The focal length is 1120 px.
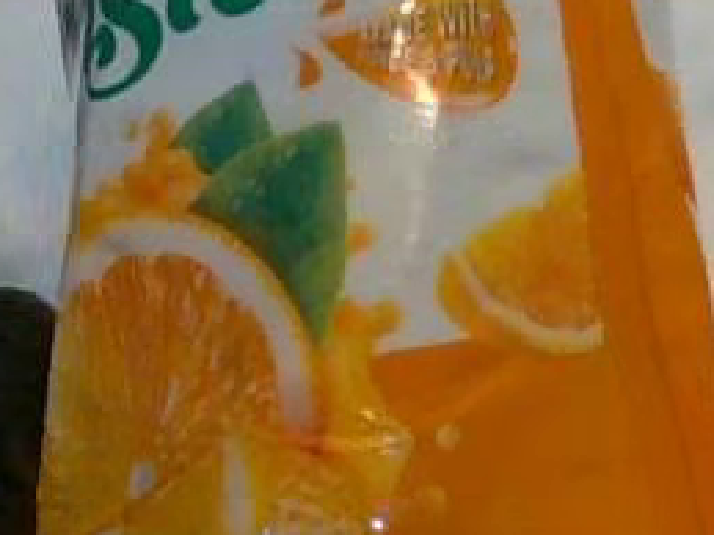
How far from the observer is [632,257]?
2.69 inches

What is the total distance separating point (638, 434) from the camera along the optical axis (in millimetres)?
66

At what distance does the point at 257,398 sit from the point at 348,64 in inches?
0.82

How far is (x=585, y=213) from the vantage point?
0.068 metres

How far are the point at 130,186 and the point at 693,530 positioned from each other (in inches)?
1.55

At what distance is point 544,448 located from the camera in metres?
0.065

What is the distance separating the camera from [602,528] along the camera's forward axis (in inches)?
2.53

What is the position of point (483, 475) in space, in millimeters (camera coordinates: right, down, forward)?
(7, 12, 64)

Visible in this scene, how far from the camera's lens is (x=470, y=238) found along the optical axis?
0.067 m

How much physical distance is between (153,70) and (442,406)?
0.028m

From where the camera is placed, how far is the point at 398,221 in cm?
6.7

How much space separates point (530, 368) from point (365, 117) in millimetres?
18

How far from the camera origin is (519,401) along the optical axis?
0.065m

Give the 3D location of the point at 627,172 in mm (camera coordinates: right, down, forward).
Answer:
(16, -6, 70)

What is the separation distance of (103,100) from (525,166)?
28mm

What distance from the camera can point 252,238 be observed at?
0.068 meters

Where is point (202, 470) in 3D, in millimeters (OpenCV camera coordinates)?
(-9, 12, 65)

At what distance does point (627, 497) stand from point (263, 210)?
0.026 meters
